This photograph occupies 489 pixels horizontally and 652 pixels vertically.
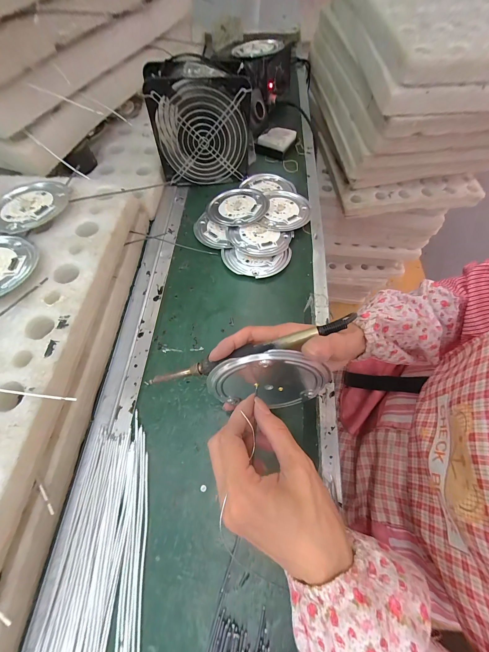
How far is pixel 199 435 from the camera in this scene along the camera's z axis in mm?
279

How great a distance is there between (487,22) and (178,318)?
2.380ft

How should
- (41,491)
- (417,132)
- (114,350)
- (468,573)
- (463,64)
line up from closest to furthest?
(468,573) → (41,491) → (114,350) → (463,64) → (417,132)

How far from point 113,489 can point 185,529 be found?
0.083 metres

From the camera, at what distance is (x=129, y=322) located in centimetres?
34.0

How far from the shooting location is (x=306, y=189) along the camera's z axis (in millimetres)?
452

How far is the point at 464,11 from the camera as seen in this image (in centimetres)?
43.5

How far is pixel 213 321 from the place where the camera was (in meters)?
0.345

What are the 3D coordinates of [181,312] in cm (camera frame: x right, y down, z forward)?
(-8.9, -2.0, 34.8)

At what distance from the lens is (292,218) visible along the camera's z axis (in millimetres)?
402

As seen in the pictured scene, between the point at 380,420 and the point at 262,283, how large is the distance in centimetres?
26.1

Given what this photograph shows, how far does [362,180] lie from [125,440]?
72.4 cm

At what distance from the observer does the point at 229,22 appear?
75.8 cm

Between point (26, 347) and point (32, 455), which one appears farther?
point (26, 347)

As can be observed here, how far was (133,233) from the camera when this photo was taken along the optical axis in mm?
371

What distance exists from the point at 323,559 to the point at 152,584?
18.2 centimetres

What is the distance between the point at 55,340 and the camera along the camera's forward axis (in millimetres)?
248

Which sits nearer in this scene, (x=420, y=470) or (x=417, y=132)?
(x=420, y=470)

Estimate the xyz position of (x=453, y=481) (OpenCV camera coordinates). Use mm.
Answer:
(180, 135, 212)

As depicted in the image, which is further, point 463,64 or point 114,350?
point 463,64

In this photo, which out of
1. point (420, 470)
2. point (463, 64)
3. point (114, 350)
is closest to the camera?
point (420, 470)

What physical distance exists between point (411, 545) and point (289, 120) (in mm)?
769

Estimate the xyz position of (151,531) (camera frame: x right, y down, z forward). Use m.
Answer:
(-0.092, 0.202, 0.242)
